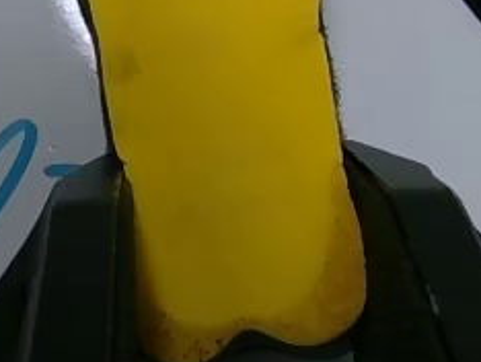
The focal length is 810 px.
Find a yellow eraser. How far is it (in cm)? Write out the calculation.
Pixel: (218, 77)
Edges: (108, 121), (333, 80)
Size in the image = sqrt((333 - 108)**2 + (121 - 80)**2) = 229 px
Real size ~ 2.7 cm
Depth = focal length * real size / size in the image = 810 * 2.7 / 229 = 9.6 cm
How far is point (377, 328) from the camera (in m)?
0.083
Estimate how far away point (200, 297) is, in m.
0.085
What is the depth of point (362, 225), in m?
0.088
